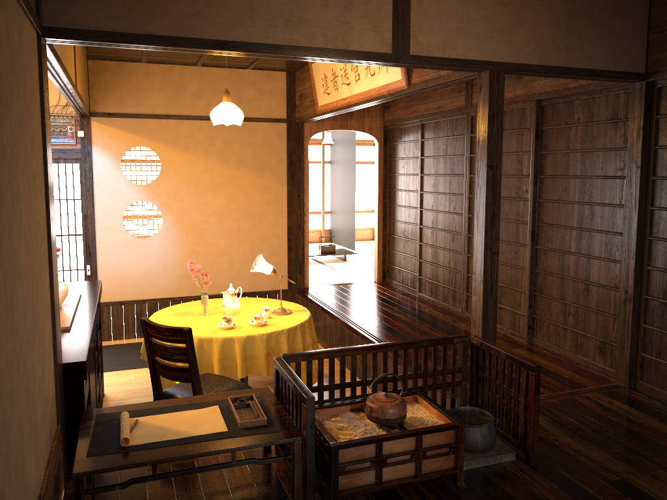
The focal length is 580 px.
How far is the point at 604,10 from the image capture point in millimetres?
3470

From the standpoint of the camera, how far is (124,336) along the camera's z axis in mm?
6444

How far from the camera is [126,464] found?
217 cm

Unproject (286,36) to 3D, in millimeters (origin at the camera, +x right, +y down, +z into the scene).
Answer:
(-228, -964, 2832)

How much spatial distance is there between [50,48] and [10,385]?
5.77ft

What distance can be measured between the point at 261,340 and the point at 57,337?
5.90ft

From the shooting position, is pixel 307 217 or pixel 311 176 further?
pixel 311 176

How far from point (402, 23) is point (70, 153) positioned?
4372mm

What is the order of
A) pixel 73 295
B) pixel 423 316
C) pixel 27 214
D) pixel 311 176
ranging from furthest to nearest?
pixel 311 176 → pixel 423 316 → pixel 73 295 → pixel 27 214

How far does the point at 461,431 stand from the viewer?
2.61m

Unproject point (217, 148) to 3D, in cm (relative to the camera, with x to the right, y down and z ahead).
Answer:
(-133, -97, 659)

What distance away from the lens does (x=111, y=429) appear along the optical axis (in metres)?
2.46

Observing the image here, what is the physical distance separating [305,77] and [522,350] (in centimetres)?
371

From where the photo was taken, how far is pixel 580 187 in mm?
4274

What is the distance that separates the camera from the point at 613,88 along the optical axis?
12.9 ft

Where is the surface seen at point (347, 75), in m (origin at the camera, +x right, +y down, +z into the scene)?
(0.12, -1.40, 5.10)

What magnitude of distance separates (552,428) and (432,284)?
310cm

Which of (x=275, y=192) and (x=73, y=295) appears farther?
(x=275, y=192)

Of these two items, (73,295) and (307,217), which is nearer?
(73,295)

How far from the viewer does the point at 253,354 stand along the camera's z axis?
420 cm

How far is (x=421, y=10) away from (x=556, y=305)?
2639 mm

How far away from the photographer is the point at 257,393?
287 centimetres

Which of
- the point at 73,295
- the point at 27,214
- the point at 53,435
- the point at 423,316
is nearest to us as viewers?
the point at 27,214
